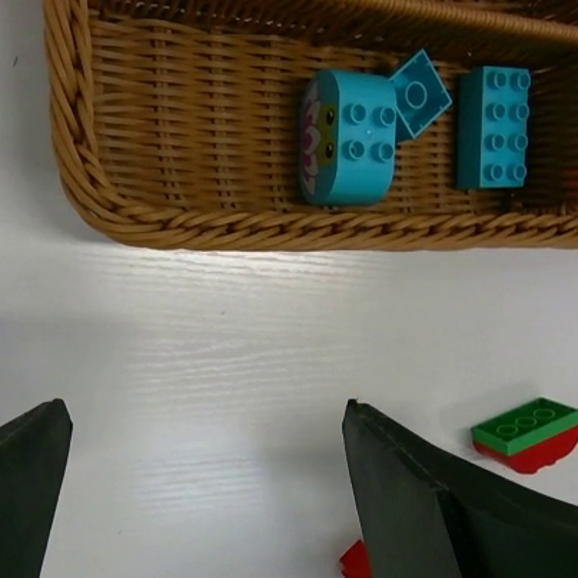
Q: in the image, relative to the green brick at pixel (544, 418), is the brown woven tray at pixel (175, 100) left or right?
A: left
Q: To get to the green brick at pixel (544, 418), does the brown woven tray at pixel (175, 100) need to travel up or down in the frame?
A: down
